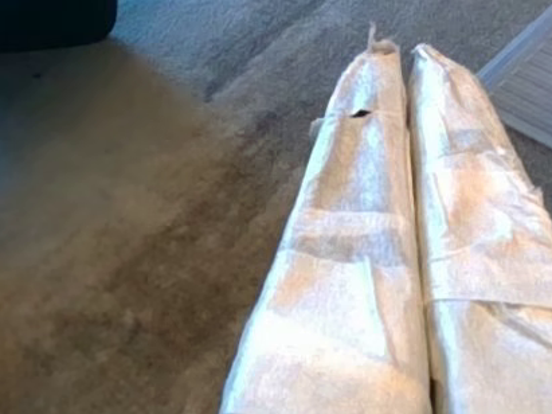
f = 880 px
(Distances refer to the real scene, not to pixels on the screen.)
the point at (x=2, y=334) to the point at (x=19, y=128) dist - 0.293 m.
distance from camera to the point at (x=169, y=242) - 0.950 m.
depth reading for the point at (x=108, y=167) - 1.028 m.
